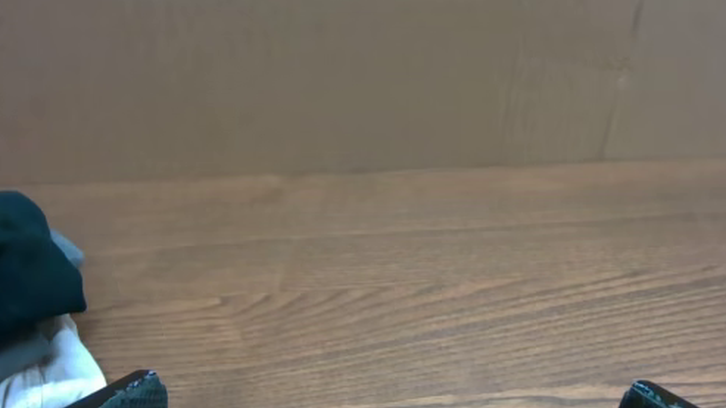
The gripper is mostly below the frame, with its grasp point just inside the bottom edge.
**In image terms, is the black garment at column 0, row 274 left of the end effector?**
yes

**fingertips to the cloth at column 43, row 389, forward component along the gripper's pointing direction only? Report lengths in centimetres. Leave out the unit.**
13.3

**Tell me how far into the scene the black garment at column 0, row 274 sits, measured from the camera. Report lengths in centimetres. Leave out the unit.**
23.6

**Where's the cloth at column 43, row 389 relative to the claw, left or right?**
left

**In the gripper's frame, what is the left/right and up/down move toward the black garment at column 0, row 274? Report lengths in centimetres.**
19.7 to the left; 5.2 down

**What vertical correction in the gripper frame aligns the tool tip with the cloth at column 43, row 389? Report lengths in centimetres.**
13.1 down

